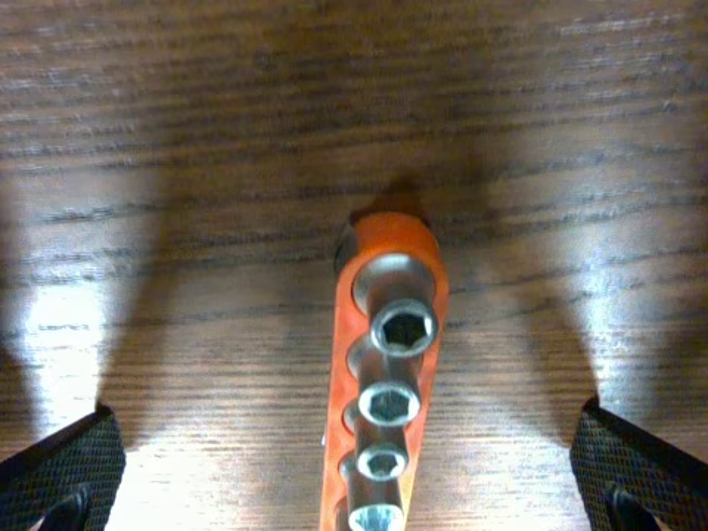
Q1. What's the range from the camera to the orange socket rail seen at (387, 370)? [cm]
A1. 6.5 cm

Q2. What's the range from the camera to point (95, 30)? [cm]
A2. 6.1 cm

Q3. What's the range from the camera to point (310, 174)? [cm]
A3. 7.1 cm

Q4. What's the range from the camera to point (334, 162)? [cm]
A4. 7.0 cm

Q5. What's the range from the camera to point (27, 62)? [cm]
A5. 6.3 cm

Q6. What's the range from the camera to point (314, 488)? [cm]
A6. 10.6 cm

